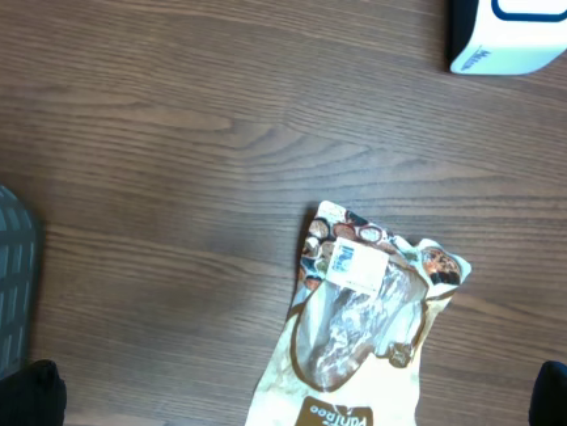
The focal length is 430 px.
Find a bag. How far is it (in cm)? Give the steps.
Location: (335, 397)
Edges: (288, 319), (419, 362)
Size in pixels = sqrt((419 - 288)^2 + (362 - 319)^2) = 138 px
Physical size ≈ 13.1 cm
Depth = focal length * physical size / size in pixels = 430 * 13.1 / 138 = 40.8 cm
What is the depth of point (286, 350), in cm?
39.6
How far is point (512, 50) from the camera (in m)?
0.354
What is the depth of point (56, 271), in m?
0.380
